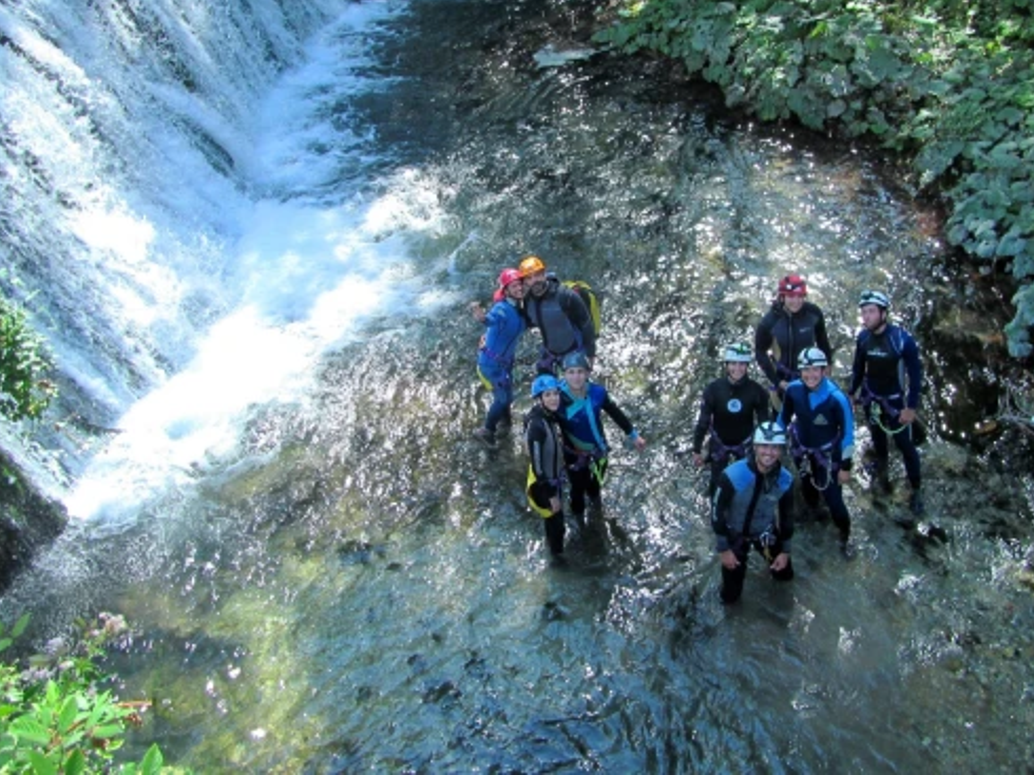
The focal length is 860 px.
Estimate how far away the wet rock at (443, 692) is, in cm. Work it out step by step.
Edge pixels: (422, 697), (459, 690)
Physical size ≈ 29.9 cm
Apparent size = √((459 - 422)² + (697 - 690)²) = 38 px
Depth = focal length · physical size / apparent size = 860 · 29.9 / 38 = 676.7 cm
